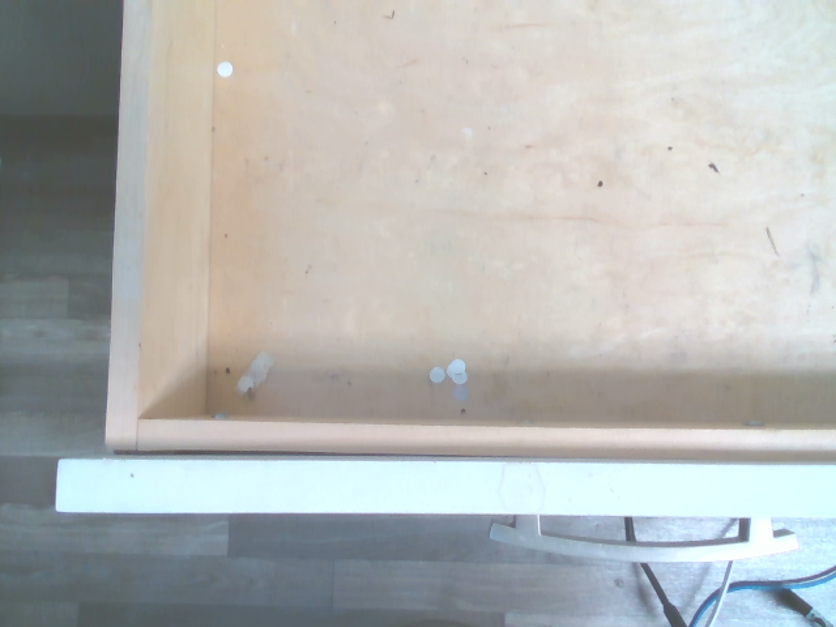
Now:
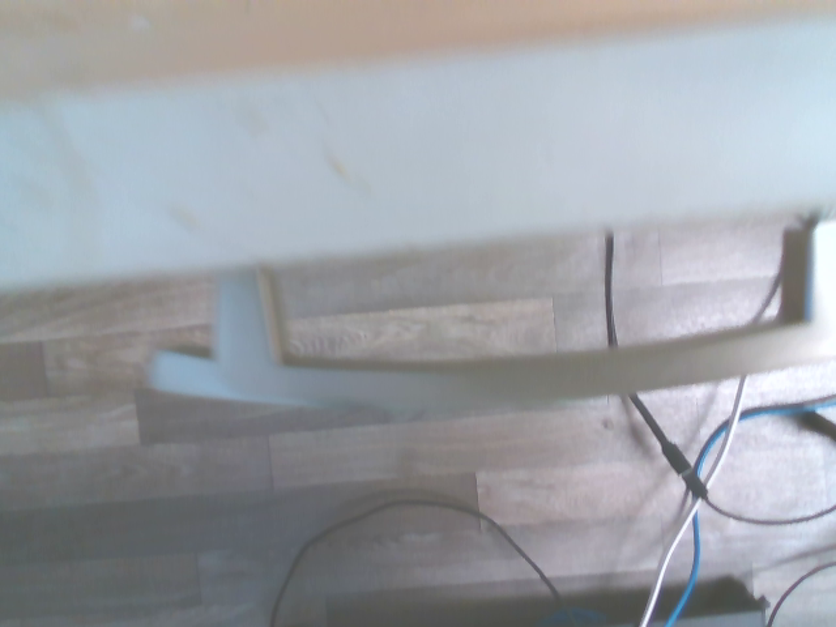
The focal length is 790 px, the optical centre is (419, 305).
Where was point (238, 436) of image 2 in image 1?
[309, 558]
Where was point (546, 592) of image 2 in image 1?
out of view
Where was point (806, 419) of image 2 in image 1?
[783, 596]
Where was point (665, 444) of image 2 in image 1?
[666, 605]
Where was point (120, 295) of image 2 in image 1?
hidden
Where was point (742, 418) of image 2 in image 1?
[730, 589]
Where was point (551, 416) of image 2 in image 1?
[573, 570]
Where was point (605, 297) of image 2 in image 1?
hidden
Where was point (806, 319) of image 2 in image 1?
[747, 541]
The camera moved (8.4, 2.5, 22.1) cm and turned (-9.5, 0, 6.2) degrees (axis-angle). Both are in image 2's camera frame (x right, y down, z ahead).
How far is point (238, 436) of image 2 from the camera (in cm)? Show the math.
Same point in image 1: (309, 558)
Lens distortion: small
Without the rotation = (309, 558) rotated by (9.5, 0, -6.2) degrees = (333, 430)
Disparity in x = 333 - 238 = 95 px
Pixels from centre = 333 - 419 = -86 px
Depth = (focal length * move right - pixels from centre * move ahead) / disparity = (790 * 8.4 - (-86) * 22.1) / 95 = (6636 - (-1900.6)) / 95 = 8536.6 / 95 = 89.9 cm
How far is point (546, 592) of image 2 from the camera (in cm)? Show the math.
Same point in image 1: out of view, so can't triangulate
Depth by eye: about 90.3 cm
